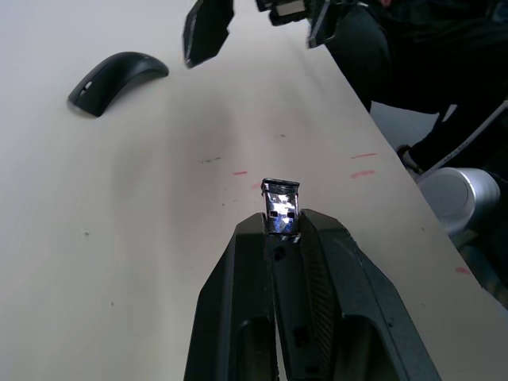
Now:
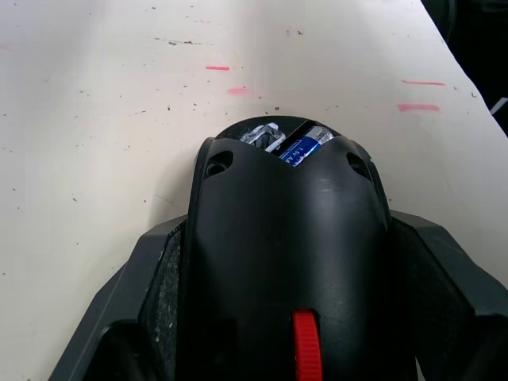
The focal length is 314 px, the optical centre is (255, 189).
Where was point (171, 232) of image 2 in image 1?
on the gripper
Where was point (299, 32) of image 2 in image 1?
[287, 142]
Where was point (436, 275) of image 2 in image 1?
on the gripper
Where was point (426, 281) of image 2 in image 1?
on the gripper
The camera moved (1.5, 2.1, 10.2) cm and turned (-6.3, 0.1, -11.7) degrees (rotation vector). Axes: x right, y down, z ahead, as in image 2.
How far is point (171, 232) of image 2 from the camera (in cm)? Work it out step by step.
Same point in image 1: it moves with the camera, so can't triangulate
Estimated depth ≈ 8.0 cm
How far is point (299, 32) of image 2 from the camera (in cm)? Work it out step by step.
Same point in image 1: (287, 142)
Lens distortion: small
With the camera's turn undone = (287, 142) rotated by (6.3, -0.1, 11.7) degrees = (300, 114)
Parallax in y = 114 − 32 = 82 px
Pixels from centre = 114 − 189 = -75 px
Depth = (focal length × move down − pixels from centre × move ahead) ÷ parallax = (314 × 2.1 − (-75) × 10.2) ÷ 82 = (659.4 − (-765)) ÷ 82 = 1424.4 ÷ 82 = 17.4 cm
